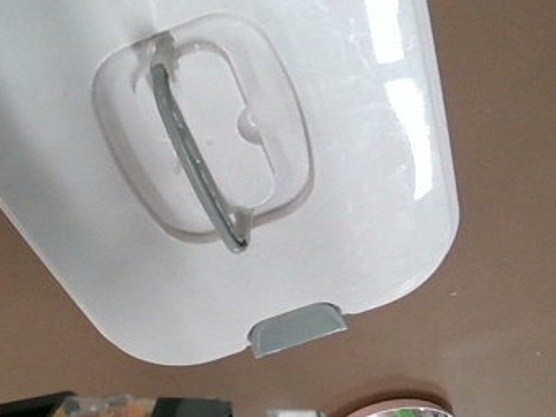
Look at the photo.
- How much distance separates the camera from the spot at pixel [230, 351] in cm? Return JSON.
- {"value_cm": 41.8}
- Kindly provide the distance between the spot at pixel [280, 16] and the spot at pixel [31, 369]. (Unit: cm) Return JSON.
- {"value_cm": 48.2}
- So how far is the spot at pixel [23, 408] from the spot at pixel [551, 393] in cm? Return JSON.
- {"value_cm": 77.6}
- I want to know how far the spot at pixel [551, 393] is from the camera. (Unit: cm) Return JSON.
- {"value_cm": 79.0}
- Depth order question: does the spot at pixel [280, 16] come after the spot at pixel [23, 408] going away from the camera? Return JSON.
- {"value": true}
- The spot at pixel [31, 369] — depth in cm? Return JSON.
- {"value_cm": 61.6}
